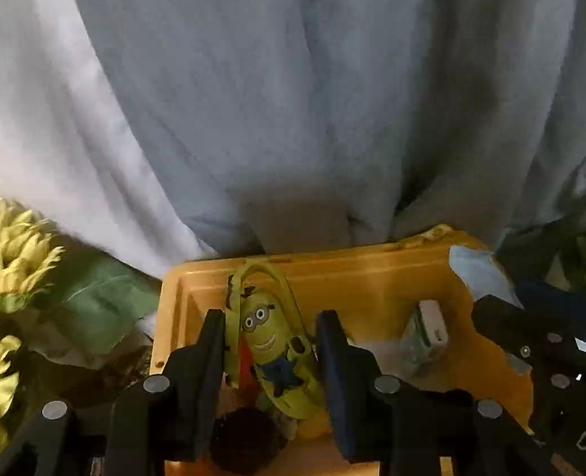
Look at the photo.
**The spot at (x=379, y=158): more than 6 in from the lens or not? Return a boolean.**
true

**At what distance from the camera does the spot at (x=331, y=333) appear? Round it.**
About 0.10 m.

